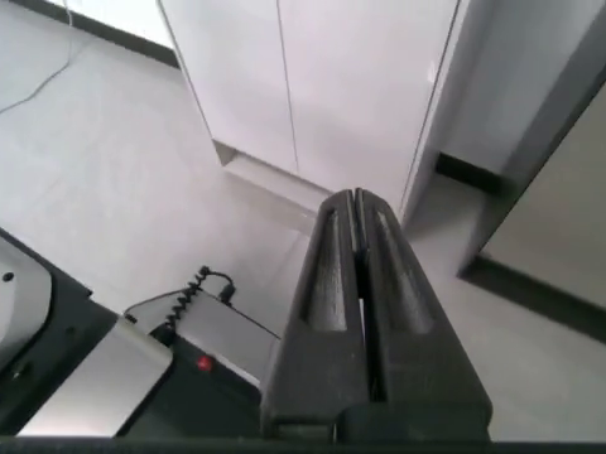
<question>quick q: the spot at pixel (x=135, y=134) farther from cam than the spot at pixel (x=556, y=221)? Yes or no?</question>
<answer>Yes</answer>
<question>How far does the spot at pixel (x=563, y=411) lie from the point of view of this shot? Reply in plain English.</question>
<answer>The spot at pixel (x=563, y=411) is at a depth of 94.7 cm.</answer>
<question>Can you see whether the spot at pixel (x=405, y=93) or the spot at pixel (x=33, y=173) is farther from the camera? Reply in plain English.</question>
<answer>Of the spot at pixel (x=405, y=93) and the spot at pixel (x=33, y=173), the one farther from the camera is the spot at pixel (x=33, y=173).</answer>
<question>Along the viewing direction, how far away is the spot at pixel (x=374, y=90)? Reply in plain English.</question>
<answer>The camera sees the spot at pixel (x=374, y=90) at a depth of 78.3 cm.</answer>
